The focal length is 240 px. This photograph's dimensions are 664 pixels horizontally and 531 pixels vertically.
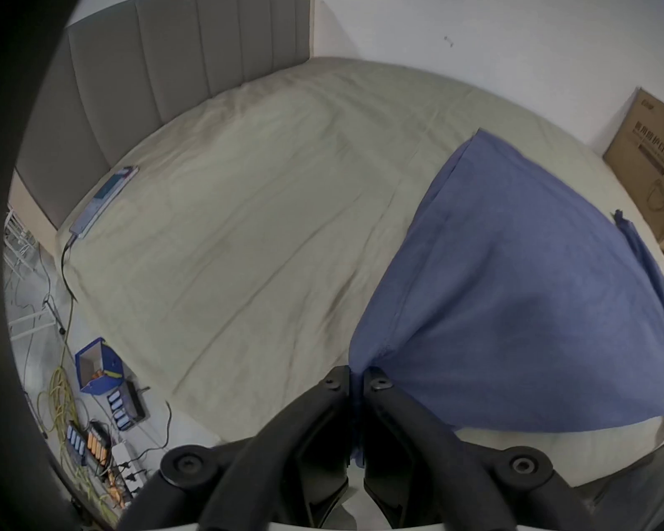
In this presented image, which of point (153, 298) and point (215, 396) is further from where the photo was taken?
point (153, 298)

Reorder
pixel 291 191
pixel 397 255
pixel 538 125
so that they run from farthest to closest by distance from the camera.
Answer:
pixel 538 125
pixel 291 191
pixel 397 255

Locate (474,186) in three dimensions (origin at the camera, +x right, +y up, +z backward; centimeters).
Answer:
(17.2, 9.9, -24.3)

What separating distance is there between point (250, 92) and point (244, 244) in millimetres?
499

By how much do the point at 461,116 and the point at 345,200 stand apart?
0.405m

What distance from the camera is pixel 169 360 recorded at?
0.462 feet

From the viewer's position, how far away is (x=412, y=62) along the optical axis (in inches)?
28.12

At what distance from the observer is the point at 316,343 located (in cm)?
15.1

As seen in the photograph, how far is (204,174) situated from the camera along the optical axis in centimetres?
26.2

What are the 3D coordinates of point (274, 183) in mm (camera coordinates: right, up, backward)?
(-64, 89, -244)

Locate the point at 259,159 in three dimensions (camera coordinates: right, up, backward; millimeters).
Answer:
(-94, 133, -273)

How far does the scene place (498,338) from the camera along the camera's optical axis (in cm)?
15.0

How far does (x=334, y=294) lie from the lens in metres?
0.170

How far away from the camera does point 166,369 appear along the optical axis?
137 mm

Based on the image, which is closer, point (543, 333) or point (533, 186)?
point (543, 333)

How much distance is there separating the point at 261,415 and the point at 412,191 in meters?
0.245

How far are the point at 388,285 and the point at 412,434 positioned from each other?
0.404 feet

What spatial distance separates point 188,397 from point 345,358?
0.374 feet

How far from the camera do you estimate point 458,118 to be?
14.99 inches

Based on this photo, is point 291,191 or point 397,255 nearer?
point 397,255

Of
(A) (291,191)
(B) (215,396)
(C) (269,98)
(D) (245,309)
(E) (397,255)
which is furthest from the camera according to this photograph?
(C) (269,98)

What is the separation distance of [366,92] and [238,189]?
1.298ft

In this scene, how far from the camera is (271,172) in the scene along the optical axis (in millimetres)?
255
